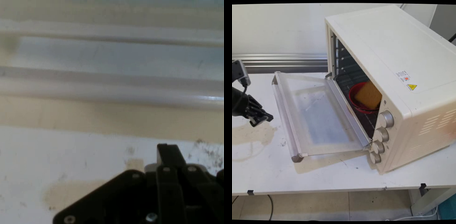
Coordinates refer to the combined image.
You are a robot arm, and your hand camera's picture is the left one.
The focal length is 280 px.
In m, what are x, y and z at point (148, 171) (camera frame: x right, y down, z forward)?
(0.019, 0.031, 0.145)

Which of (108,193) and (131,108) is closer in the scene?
(108,193)

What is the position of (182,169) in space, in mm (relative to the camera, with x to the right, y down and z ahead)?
(34, 28, 136)

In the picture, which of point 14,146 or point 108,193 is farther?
point 14,146

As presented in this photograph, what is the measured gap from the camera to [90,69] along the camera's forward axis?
316 millimetres

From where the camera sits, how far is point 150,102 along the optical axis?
194 millimetres

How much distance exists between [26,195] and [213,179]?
0.215 meters

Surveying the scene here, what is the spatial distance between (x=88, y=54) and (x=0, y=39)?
0.341ft

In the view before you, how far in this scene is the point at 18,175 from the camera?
0.296m

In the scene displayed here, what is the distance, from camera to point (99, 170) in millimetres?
291

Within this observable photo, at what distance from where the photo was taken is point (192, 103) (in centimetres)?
19.1

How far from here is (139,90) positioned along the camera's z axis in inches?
7.54

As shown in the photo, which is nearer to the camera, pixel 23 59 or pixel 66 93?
pixel 66 93

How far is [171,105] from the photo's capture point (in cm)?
19.4

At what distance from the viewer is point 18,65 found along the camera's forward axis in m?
0.323

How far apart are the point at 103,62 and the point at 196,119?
0.119 metres

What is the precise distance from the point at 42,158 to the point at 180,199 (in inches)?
8.60
